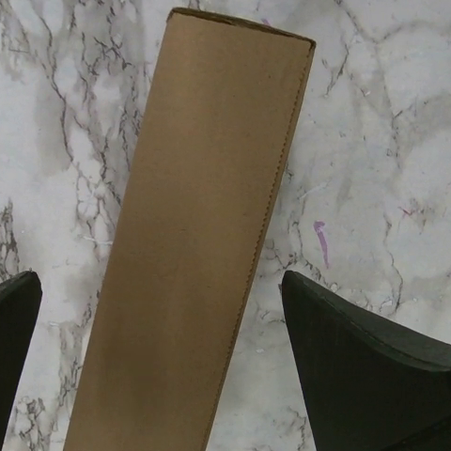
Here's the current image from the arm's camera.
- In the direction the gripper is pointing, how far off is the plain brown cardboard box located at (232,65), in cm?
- 4.8 cm
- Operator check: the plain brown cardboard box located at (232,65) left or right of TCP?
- right
